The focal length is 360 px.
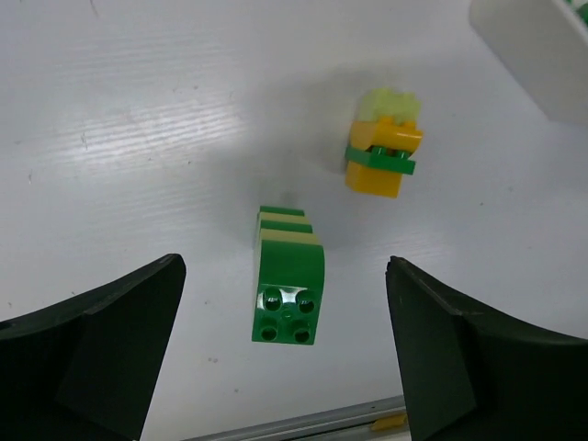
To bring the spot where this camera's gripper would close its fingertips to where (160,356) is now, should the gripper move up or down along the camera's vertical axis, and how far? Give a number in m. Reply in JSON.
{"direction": "down", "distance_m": 0.031}

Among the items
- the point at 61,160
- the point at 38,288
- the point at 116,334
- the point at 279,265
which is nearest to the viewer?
the point at 116,334

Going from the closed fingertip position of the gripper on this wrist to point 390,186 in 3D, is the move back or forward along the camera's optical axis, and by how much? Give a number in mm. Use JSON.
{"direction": "forward", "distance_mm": 103}

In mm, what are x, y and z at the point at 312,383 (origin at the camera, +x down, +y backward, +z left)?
(154, -346, -18)

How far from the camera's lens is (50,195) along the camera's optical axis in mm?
274

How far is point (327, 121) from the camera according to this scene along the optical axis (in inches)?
11.05

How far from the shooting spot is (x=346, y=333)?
335 mm

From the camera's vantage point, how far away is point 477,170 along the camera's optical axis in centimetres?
30.5

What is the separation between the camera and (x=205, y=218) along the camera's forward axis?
0.291 m

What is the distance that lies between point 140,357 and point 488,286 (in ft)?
1.062

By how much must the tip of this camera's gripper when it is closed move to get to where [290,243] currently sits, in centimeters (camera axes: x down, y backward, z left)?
(-0.7, -3.5, -0.4)

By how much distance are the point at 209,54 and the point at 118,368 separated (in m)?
0.228

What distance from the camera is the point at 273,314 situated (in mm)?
171

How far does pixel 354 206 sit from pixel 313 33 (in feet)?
0.444

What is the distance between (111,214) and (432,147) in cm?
26.3

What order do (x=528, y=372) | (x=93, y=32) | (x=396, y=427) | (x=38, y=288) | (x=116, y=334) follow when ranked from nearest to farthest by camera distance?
(x=528, y=372) < (x=116, y=334) < (x=93, y=32) < (x=38, y=288) < (x=396, y=427)

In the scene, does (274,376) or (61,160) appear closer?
(61,160)

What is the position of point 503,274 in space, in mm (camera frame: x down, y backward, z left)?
(47, -336, -197)

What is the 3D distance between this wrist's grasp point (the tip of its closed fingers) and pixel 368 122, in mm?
137

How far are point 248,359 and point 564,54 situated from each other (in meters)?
0.328

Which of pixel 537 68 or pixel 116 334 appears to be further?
pixel 537 68

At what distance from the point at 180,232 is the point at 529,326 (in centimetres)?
25.9

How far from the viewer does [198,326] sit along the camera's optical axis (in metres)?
0.317

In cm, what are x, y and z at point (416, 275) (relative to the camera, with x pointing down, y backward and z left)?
(1.7, -11.7, -4.0)

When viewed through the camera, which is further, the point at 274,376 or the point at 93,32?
the point at 274,376

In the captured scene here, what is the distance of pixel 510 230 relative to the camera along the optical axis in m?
0.324

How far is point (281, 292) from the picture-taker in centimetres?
16.9
